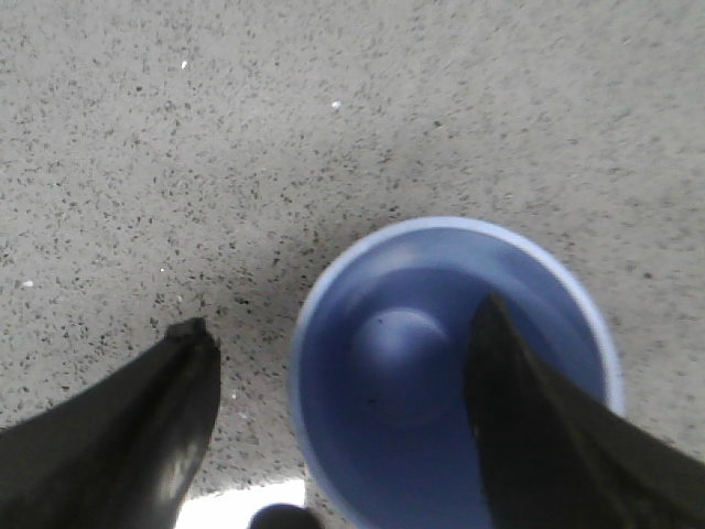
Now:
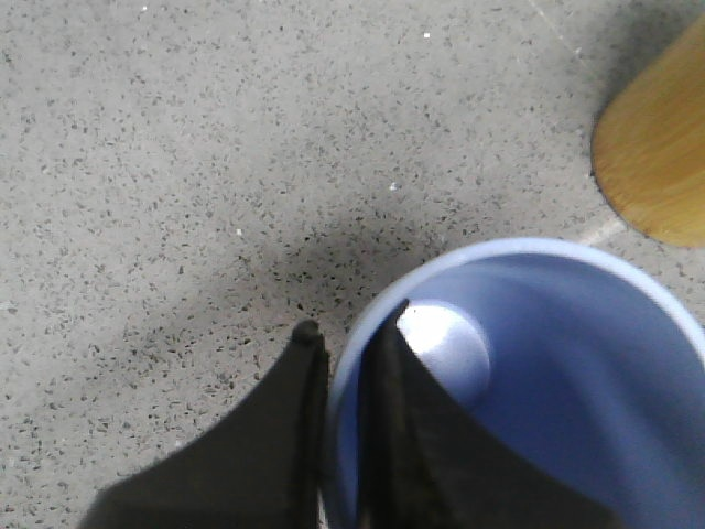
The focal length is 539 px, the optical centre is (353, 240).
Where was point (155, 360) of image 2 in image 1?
[686, 234]
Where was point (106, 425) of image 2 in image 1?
[631, 268]
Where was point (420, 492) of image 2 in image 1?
on the gripper
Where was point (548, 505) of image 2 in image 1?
on the gripper
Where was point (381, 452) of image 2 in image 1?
on the gripper
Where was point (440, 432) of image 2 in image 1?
on the gripper
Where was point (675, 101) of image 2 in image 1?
out of view
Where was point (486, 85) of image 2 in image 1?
out of view
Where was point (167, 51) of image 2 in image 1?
out of view
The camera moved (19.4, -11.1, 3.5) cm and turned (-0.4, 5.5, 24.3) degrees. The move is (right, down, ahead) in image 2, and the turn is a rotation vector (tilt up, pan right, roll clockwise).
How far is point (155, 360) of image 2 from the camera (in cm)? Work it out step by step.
Same point in image 1: (686, 234)
Lens distortion: small
Corrected for the turn = (686, 234) rotated by (0.4, -5.5, -24.3) degrees = (589, 111)
Disparity in x = 589 − 155 = 434 px
Pixels from centre = 589 − 353 = 236 px
Depth = (focal length × move right − pixels from centre × move ahead) / disparity = (539 × 19.4 − 236 × 3.5) / 434 = (10456.6 − 826) / 434 = 9630.6 / 434 = 22.2 cm
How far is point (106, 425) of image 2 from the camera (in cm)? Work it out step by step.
Same point in image 1: (631, 268)
Lens distortion: small
Corrected for the turn = (631, 268) rotated by (0.4, -5.5, -24.3) degrees = (557, 162)
Disparity in x = 557 − 106 = 451 px
Pixels from centre = 557 − 353 = 204 px
Depth = (focal length × move right − pixels from centre × move ahead) / disparity = (539 × 19.4 − 204 × 3.5) / 451 = (10456.6 − 714) / 451 = 9742.6 / 451 = 21.6 cm
